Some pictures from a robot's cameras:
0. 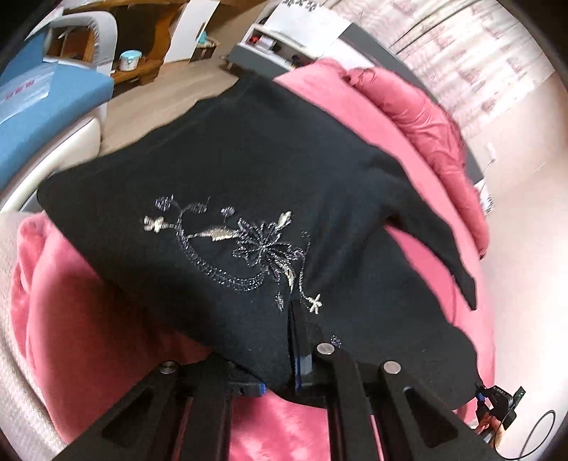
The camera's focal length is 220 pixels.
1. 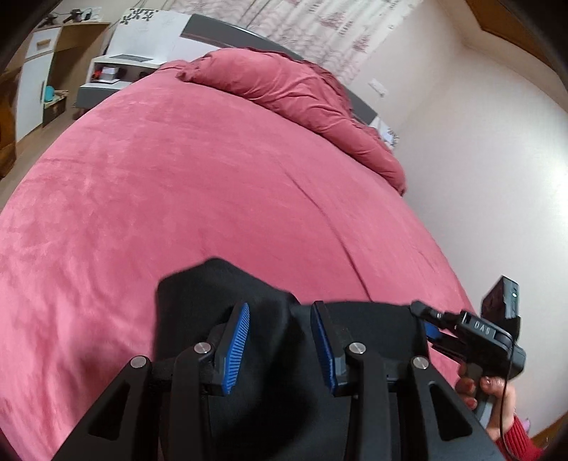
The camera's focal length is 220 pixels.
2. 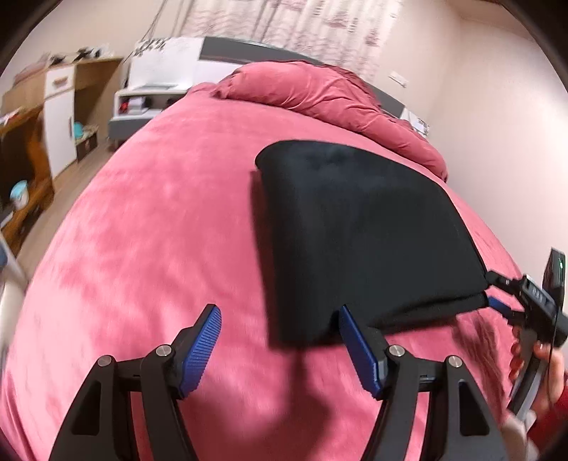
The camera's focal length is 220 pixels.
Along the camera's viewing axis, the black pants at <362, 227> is 17.0 centimetres out.
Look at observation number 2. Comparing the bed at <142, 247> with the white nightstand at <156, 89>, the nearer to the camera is the bed.
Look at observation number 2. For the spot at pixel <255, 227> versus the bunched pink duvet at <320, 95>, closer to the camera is the spot at pixel <255, 227>.
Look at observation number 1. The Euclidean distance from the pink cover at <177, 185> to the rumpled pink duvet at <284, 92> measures 87.3 centimetres.
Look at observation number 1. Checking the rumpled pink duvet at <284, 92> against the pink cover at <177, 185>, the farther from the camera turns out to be the rumpled pink duvet.
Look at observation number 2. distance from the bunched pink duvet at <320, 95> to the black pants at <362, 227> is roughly 100.1 centimetres
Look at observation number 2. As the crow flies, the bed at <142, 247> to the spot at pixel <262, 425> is 17.1 centimetres.
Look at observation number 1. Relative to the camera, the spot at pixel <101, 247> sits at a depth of 16.1 centimetres.
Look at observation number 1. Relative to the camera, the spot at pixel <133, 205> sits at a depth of 20.9 centimetres.
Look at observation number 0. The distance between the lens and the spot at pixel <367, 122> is 52.0 centimetres.
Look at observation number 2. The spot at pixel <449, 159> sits 164.8 centimetres from the camera.
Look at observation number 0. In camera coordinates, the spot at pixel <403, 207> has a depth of 25.4 centimetres.
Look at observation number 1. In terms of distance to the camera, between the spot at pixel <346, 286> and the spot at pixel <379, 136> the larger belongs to the spot at pixel <379, 136>.
